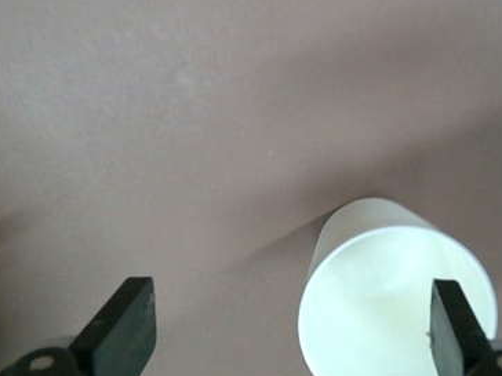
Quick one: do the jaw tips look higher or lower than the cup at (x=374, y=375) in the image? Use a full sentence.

In the image, the jaw tips appear higher than the cup at (x=374, y=375).

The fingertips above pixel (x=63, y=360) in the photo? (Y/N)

Y.

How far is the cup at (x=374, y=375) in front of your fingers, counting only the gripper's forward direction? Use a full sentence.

The forward offset of the cup at (x=374, y=375) from the gripper's fingertips along the gripper's pointing direction is 0.051 meters.

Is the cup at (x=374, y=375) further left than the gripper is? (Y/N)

N.

